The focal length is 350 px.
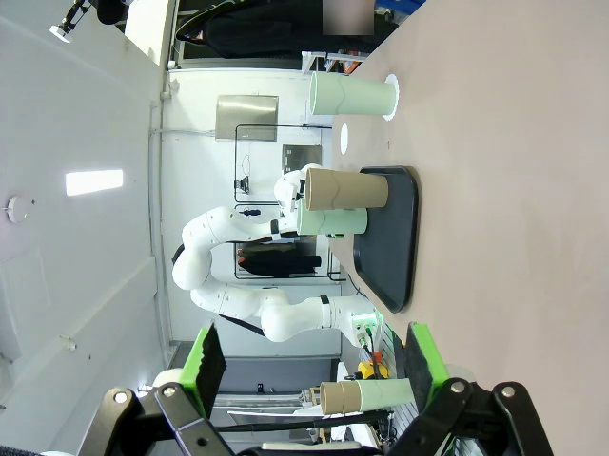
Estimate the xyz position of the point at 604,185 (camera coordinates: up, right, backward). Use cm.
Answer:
(3.9, 22.4, -19.1)

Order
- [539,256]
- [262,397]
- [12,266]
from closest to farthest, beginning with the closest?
[539,256] → [12,266] → [262,397]

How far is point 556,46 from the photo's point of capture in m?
0.22

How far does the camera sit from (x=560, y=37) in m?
0.21

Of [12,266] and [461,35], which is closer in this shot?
[461,35]

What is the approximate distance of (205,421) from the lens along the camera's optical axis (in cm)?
8.1

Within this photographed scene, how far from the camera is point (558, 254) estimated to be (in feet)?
0.81

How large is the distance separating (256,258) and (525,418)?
14.193 ft

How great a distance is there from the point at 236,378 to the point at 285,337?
14.918 ft

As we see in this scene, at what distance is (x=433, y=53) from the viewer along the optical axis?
454mm

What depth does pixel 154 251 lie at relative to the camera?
4166 mm

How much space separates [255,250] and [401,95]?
3.84 meters

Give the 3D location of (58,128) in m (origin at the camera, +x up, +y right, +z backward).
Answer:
(0.768, -1.770, -1.898)

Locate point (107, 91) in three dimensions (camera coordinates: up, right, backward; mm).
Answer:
(1318, -1826, -2552)

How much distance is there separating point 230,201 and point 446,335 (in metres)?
4.10

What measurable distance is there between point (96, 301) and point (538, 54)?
322.8cm

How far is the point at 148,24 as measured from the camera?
3451mm

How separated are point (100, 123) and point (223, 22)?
4.731ft

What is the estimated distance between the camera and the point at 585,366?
20.0 centimetres

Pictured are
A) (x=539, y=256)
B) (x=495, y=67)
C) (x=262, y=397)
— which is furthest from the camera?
(x=262, y=397)

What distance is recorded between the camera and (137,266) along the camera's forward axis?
3621 millimetres

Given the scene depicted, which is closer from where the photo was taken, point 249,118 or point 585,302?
point 585,302

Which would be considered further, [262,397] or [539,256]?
[262,397]
